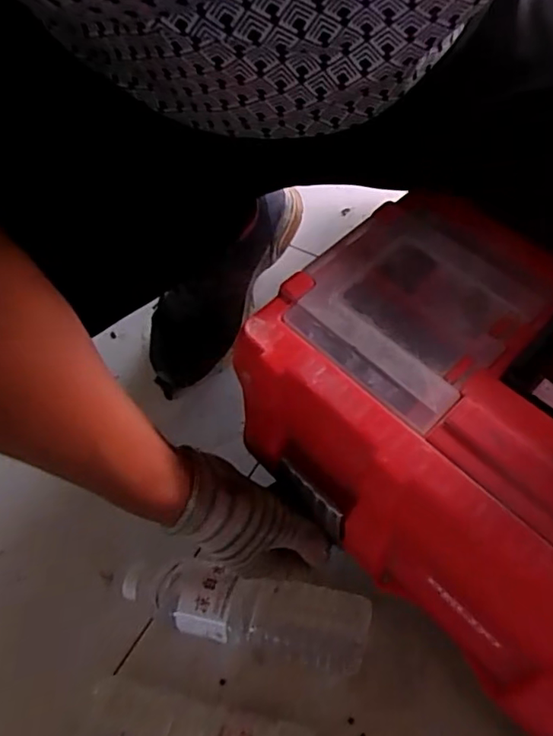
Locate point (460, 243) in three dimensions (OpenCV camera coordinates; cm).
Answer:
(13.8, -9.2, 37.5)

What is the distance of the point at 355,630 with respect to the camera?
46.4 cm

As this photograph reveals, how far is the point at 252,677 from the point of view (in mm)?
497

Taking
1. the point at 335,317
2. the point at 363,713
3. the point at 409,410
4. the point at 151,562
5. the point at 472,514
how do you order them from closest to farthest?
the point at 472,514 < the point at 409,410 < the point at 335,317 < the point at 363,713 < the point at 151,562

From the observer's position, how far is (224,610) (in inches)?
18.51

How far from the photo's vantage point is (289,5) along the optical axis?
0.246 metres

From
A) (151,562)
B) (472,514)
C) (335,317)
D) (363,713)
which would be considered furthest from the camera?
(151,562)

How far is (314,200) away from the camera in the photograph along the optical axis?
746 mm

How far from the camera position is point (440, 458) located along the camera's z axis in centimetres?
30.1

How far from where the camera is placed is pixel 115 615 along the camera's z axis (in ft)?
1.778

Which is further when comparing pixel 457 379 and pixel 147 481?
pixel 147 481

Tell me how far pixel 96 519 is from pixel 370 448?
372 mm

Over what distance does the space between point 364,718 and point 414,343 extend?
13.00 inches

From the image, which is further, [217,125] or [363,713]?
[363,713]

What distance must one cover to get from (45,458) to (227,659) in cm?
28.4

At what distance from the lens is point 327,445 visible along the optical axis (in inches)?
14.20

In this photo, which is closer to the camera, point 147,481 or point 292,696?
point 147,481

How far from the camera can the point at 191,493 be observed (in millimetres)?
386

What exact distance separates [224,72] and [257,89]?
1.9 centimetres

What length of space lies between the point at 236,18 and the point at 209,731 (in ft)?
1.563

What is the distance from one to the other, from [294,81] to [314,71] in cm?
1.2

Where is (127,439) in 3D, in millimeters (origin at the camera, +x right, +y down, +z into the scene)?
(-87, 44, 365)

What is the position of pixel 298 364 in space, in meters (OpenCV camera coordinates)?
(0.019, -0.003, 0.351)
